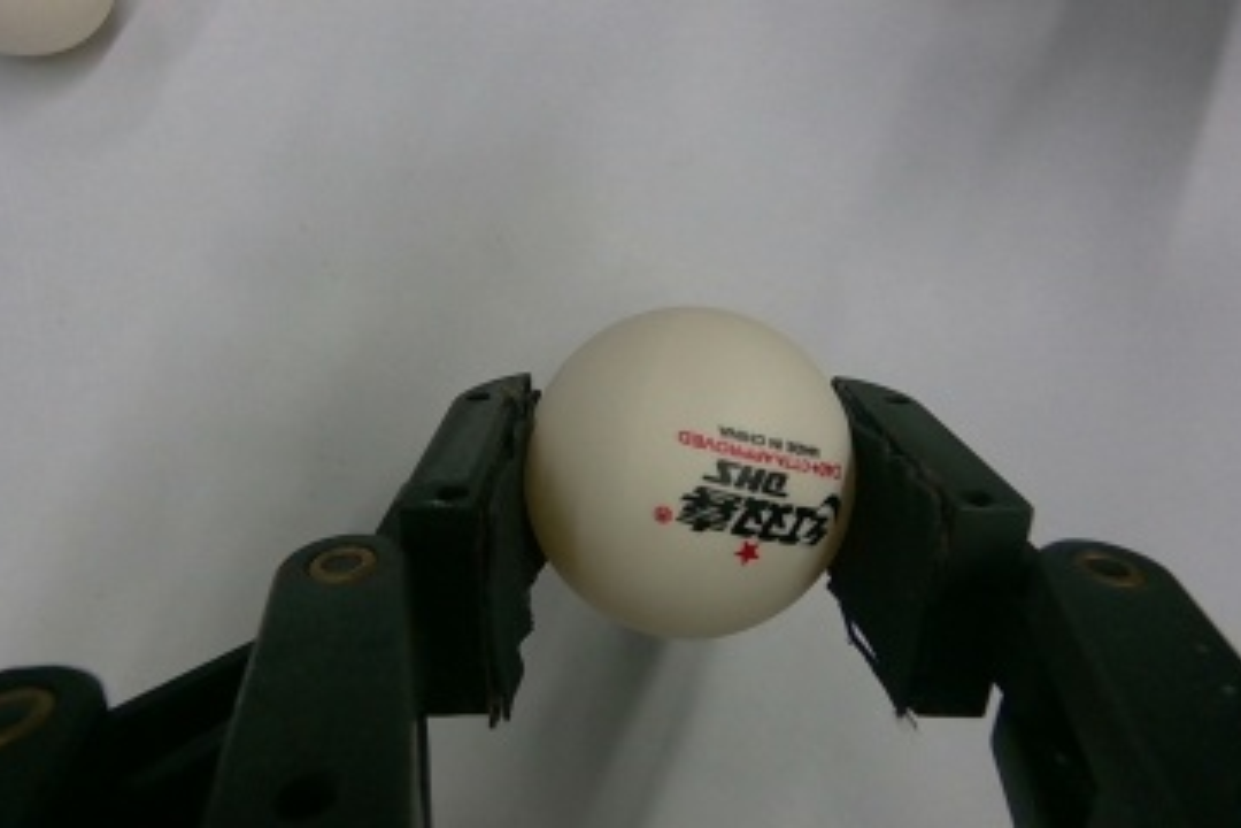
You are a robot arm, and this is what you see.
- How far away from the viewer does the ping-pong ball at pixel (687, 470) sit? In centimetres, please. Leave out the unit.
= 6.6
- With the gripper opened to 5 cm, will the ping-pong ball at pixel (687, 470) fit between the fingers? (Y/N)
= Y
